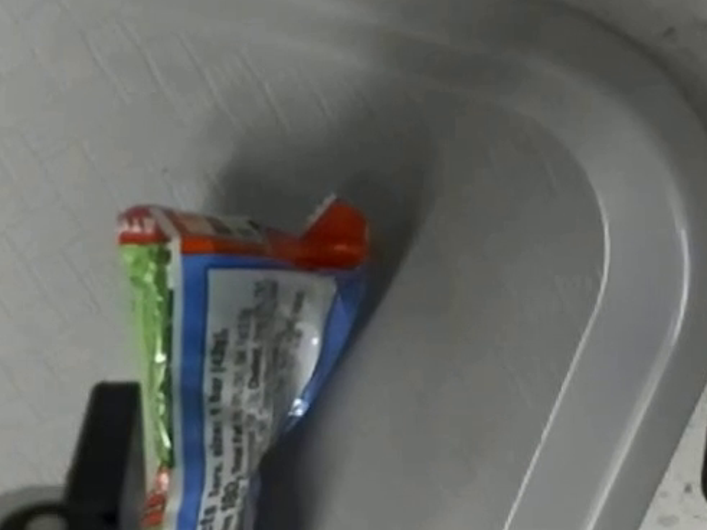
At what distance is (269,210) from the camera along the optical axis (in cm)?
21.2

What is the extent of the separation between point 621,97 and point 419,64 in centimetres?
3.7

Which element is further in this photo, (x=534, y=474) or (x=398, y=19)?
(x=534, y=474)

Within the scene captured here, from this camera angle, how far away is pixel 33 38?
195 mm

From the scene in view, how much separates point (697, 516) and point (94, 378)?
0.464 ft

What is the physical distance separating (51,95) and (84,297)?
42mm

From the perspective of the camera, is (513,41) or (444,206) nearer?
(513,41)

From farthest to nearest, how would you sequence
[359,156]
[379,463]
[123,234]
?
[379,463]
[359,156]
[123,234]

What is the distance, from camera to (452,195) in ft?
0.709

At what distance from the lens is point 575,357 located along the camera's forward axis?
0.230 meters

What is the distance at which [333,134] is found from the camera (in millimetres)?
209

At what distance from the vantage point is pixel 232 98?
0.204 meters

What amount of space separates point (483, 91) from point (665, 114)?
0.109ft

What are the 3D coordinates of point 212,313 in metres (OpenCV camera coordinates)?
(-0.024, 0.008, 0.179)

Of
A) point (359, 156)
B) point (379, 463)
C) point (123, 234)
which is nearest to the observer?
point (123, 234)

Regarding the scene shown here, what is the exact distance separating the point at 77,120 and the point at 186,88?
0.022 meters

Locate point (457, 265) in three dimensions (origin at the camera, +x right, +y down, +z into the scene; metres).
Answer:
(0.021, 0.000, 0.221)

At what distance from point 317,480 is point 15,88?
4.18 inches

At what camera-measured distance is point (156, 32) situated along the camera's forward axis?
0.649 ft

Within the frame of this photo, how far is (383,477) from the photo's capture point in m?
0.235

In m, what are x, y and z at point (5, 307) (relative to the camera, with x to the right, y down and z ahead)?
(-0.072, 0.009, 0.211)

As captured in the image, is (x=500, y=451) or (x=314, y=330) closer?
(x=314, y=330)

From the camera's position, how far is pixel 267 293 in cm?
18.3
